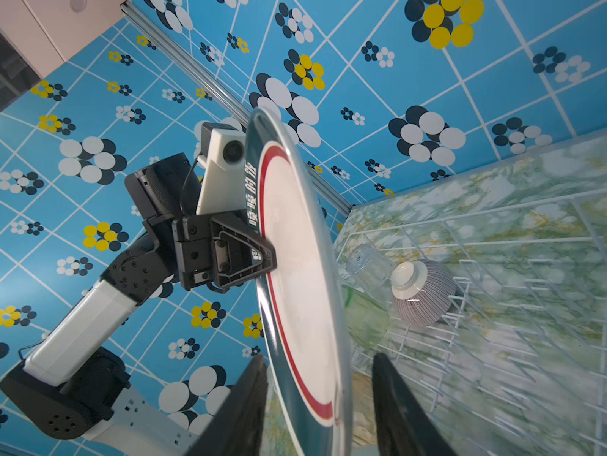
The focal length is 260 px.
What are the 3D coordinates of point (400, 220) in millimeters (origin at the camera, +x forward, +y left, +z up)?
(660, -260, 19)

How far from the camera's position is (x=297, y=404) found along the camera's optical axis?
0.546 feet

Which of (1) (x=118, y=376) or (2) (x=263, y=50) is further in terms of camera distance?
(2) (x=263, y=50)

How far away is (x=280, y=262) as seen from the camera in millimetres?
195

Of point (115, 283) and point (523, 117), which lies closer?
point (115, 283)

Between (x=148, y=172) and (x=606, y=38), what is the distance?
597 millimetres

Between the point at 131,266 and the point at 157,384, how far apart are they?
62.8cm

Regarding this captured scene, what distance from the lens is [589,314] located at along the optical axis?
0.851 feet

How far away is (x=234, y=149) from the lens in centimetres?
23.9

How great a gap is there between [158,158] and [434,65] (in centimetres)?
78.2

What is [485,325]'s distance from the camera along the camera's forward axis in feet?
1.13

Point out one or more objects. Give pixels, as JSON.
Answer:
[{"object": "clear tumbler", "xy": [367, 258]}]

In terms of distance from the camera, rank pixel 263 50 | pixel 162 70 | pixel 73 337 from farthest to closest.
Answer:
pixel 162 70, pixel 263 50, pixel 73 337

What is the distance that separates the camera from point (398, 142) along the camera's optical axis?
0.64 meters

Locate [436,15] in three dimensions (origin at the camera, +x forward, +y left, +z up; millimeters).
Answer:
(392, -217, 326)

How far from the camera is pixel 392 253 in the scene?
609 mm

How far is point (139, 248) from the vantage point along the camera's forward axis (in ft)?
1.07

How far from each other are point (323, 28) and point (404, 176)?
0.41 metres
